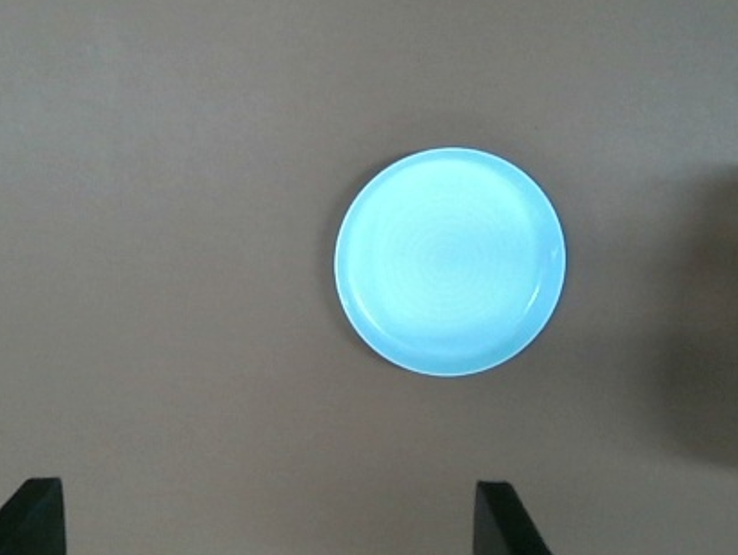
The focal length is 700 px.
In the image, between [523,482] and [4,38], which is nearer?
[4,38]

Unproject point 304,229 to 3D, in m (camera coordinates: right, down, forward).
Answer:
(-0.054, -0.040, 0.573)

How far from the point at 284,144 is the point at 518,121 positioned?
0.190 meters

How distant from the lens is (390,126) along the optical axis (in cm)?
56.5

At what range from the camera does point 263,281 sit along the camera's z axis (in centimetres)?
57.7

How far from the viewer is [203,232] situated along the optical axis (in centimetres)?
56.8

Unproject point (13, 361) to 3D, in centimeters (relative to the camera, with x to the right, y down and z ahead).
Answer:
(-30.5, 7.2, 57.4)

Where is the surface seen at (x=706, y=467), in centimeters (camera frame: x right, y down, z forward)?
(28.9, 16.3, 62.5)

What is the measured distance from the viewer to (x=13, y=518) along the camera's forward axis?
5.02 inches

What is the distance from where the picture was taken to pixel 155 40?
0.542 m

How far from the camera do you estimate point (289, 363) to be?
0.589m

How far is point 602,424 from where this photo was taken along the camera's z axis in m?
0.614

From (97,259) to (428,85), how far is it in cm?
30.8

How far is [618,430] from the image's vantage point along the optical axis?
61.6cm

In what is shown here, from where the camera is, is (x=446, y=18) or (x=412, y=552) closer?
(x=446, y=18)

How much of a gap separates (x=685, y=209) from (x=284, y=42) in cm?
35.5

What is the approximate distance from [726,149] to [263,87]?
38.0 centimetres

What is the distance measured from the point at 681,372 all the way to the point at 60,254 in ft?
1.749

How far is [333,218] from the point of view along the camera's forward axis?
573 mm

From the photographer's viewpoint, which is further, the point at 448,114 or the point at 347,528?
the point at 347,528

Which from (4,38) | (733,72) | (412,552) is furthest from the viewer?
(412,552)

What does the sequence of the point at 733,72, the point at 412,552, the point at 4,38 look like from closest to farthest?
1. the point at 4,38
2. the point at 733,72
3. the point at 412,552

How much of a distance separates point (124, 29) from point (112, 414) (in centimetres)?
32.2
